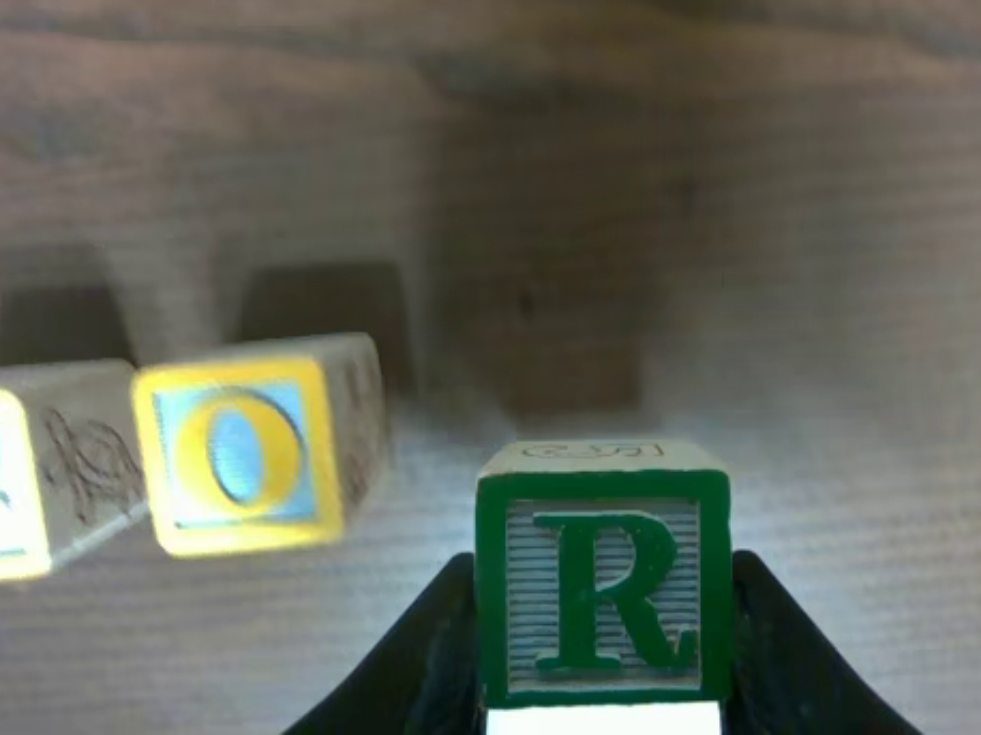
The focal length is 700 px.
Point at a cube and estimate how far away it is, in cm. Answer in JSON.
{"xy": [20, 470], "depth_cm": 10.5}
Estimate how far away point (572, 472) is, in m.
0.079
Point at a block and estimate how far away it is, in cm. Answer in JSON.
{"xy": [600, 513], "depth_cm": 7.8}
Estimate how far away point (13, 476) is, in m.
0.106
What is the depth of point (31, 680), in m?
0.141
